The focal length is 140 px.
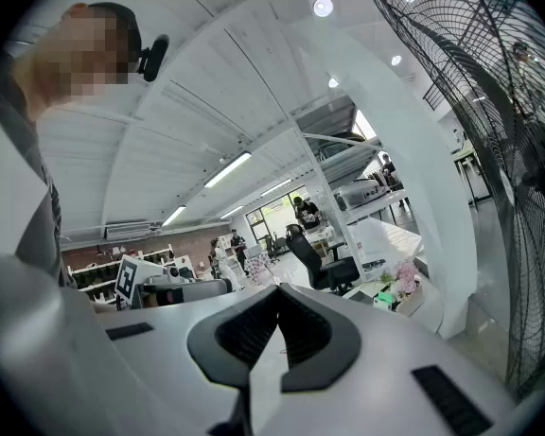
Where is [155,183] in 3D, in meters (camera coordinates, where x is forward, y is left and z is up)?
(2.571, 2.529, 0.733)

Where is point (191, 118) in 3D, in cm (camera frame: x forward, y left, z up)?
(162.8, 116.6, 139.0)

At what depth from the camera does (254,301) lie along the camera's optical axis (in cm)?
8.3

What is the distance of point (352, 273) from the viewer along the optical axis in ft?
3.832

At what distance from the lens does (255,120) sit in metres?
2.157

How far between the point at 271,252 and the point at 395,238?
374.0 centimetres

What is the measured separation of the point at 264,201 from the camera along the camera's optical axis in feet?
15.891

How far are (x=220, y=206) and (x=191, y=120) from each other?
3521 millimetres

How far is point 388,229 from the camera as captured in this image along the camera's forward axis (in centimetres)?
137.8

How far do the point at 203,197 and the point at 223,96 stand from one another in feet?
10.612

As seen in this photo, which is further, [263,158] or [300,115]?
[263,158]

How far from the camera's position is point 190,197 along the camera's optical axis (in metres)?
3.624

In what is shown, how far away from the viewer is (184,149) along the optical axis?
215.0 centimetres

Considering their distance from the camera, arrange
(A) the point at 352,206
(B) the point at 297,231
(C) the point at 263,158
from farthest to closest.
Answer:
(C) the point at 263,158 > (B) the point at 297,231 > (A) the point at 352,206

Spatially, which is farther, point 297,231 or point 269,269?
point 269,269

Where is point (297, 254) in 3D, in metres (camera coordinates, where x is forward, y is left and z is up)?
(1.484, -0.266, -0.397)

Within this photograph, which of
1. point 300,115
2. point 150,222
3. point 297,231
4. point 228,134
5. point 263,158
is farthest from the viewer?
point 150,222

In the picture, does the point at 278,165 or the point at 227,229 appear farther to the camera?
the point at 227,229

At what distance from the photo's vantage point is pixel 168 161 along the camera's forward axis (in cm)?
220.6

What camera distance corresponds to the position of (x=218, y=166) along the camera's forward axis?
310.4 centimetres

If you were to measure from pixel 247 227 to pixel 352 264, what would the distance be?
4.060 m

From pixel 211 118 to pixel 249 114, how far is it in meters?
0.601

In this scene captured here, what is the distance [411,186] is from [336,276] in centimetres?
99.8
